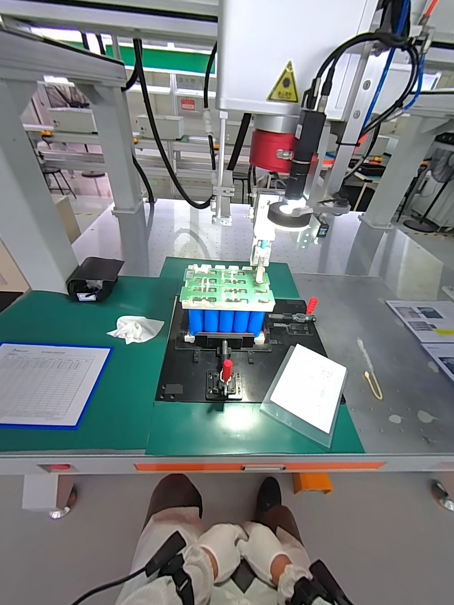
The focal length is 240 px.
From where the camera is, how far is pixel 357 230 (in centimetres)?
159.8

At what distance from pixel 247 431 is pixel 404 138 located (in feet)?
5.251

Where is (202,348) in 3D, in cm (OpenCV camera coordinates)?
(-7.1, 13.3, 68.1)

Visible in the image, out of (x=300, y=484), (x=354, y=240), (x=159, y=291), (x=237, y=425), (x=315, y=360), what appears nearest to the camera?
(x=237, y=425)

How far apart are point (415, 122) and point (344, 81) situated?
126.0cm

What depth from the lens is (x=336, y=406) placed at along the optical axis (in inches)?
23.06

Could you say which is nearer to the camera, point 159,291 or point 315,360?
point 315,360

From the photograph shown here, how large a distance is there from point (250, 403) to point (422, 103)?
157.2 cm

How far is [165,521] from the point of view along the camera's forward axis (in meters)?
0.521

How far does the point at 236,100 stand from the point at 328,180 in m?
0.198

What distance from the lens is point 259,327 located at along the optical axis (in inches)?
26.48

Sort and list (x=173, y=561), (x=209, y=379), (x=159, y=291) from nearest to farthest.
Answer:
(x=173, y=561)
(x=209, y=379)
(x=159, y=291)

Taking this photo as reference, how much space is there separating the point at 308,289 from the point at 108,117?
1.194 m

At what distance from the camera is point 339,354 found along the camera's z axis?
2.328 ft

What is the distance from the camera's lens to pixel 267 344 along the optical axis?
70.3 cm

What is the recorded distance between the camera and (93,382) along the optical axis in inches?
23.16

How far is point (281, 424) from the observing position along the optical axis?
1.783ft

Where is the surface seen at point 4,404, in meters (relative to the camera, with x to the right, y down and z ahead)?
(-0.507, 0.233, 0.537)

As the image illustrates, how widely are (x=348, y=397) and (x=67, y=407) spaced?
682 mm

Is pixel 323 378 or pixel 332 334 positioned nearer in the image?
pixel 323 378

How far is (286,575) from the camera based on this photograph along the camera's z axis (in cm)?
42.8

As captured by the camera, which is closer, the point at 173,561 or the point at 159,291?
the point at 173,561

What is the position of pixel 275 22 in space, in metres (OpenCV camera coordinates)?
(0.062, -0.358, 0.302)
